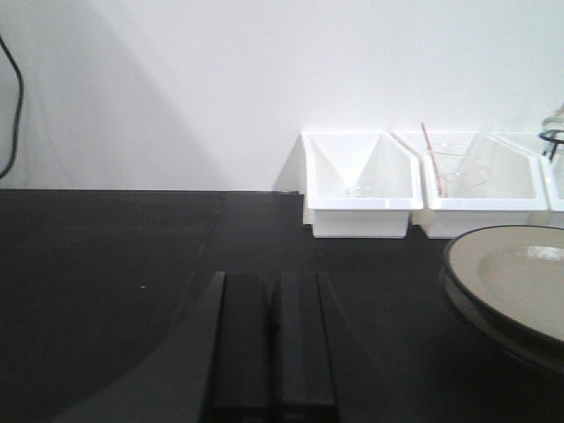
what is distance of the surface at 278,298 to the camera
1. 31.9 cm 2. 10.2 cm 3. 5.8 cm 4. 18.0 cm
2
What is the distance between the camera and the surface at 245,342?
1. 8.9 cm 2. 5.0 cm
1
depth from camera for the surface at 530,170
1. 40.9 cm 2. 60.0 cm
2
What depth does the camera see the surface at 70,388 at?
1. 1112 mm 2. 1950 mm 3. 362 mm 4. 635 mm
3
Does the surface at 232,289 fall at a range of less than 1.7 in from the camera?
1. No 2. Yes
1
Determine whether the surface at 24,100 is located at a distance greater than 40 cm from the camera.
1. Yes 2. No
1
